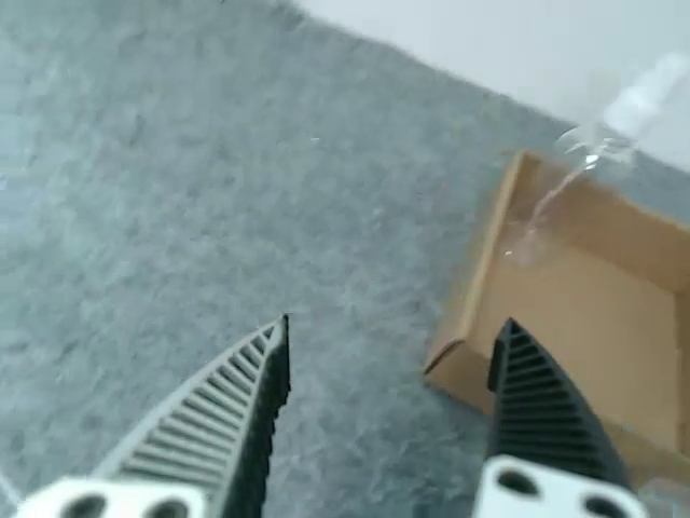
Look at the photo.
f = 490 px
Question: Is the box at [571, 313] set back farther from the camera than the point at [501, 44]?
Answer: nope

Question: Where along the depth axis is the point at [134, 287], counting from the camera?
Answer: 23.8 cm

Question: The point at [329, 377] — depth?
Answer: 23.3 cm

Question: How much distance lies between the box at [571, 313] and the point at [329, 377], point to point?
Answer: 15.5 cm

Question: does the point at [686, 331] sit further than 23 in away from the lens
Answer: nope

